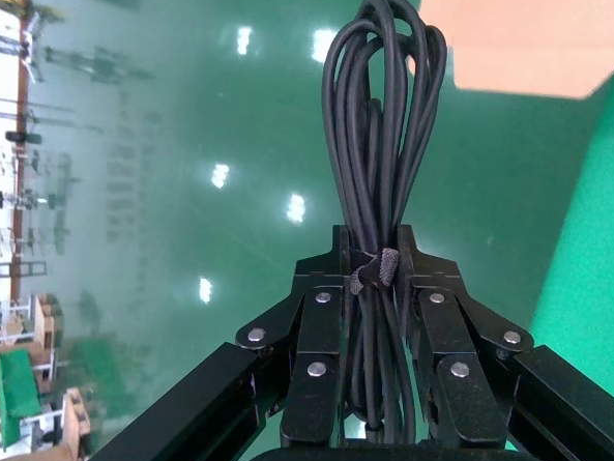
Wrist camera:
Question: Could you work out the distance between the spot at pixel [454, 160] and the spot at pixel [530, 252] (centimetres)? No need to be exact.
Answer: approximately 14 cm

Question: checking depth order, the spot at pixel [175, 38] or the spot at pixel [539, 151] nearer the camera?
Answer: the spot at pixel [539, 151]

Question: What's the distance between the spot at pixel [517, 157] and the spot at pixel [193, 66] (centimetres)? No need to be exact.
Answer: approximately 81 cm

